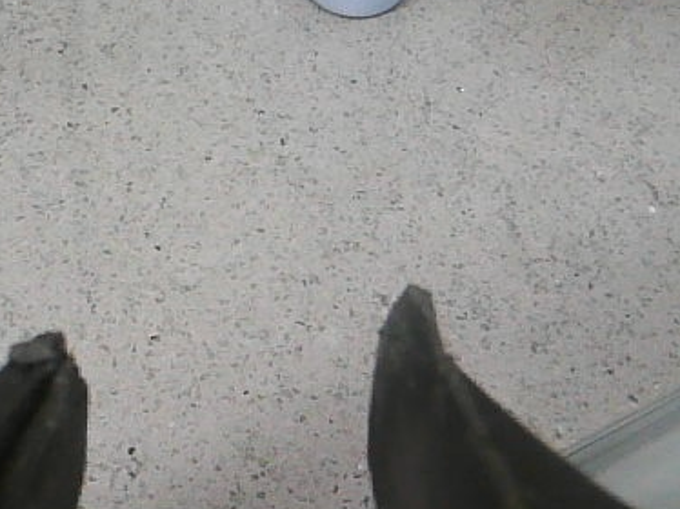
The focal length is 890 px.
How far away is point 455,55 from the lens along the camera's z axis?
412 millimetres

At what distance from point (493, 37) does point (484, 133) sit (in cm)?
5.6

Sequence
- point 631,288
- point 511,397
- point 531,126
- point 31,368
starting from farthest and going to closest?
point 531,126 → point 631,288 → point 511,397 → point 31,368

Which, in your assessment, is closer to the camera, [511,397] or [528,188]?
[511,397]

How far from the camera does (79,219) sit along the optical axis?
346 millimetres

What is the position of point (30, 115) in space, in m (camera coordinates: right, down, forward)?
(-0.131, -0.059, 0.365)

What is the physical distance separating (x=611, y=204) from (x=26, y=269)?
0.24m

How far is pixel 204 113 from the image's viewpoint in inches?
14.89

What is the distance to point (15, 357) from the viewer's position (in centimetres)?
10.2

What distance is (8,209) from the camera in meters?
0.34

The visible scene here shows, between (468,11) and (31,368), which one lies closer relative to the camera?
(31,368)

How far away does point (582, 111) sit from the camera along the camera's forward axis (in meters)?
0.41

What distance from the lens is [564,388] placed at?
0.34m

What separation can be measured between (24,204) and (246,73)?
0.373ft

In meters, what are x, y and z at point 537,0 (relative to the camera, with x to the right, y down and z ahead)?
(0.094, -0.122, 0.436)

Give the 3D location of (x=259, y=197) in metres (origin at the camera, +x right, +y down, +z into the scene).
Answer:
(-0.033, -0.023, 0.363)

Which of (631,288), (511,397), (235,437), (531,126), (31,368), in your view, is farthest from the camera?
(531,126)

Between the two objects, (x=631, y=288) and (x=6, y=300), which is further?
(x=631, y=288)

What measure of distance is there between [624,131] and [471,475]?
34.1 centimetres

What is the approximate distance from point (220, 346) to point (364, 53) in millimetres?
156

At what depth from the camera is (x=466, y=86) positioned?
15.94 inches

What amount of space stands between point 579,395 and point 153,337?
15.8 cm

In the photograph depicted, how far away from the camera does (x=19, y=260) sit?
0.34 meters
